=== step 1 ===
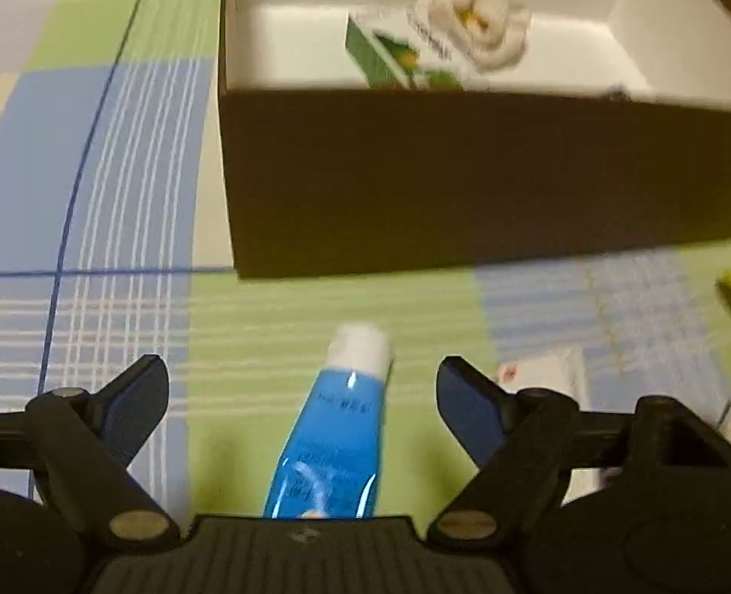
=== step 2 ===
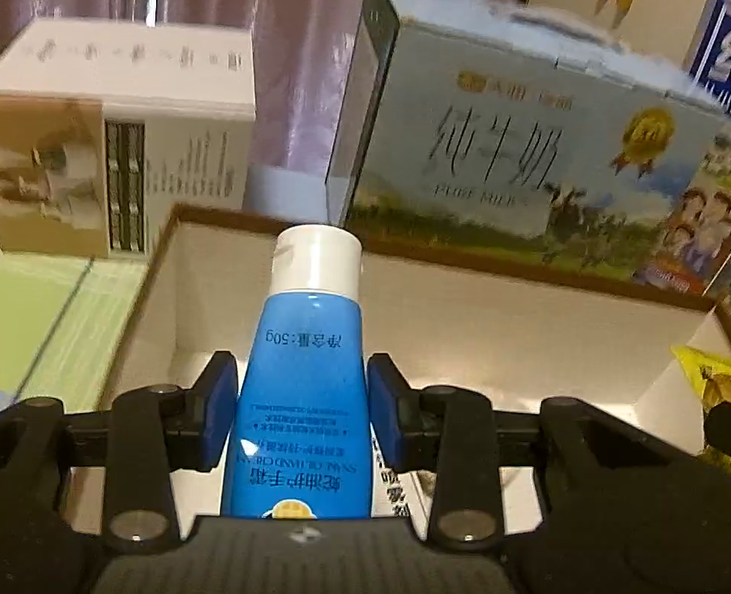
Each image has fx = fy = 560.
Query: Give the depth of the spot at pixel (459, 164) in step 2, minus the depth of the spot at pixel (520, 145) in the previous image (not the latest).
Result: 14.4 cm.
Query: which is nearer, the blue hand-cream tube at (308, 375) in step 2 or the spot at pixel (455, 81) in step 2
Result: The blue hand-cream tube at (308, 375) in step 2.
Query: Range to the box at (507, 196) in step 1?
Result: Around 24.6 cm.
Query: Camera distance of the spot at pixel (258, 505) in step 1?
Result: Around 22.3 cm.
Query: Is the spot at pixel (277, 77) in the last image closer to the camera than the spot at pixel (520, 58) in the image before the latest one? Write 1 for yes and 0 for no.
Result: 0
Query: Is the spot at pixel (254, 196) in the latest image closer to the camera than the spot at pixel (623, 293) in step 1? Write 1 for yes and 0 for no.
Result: 0
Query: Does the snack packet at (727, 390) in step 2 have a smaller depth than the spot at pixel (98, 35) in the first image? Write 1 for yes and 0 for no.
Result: 1
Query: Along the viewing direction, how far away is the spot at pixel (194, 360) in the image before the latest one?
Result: Around 25.2 cm.
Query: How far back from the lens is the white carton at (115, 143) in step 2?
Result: Around 30.7 cm.
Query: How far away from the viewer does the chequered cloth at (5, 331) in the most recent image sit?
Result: Around 30.9 cm.
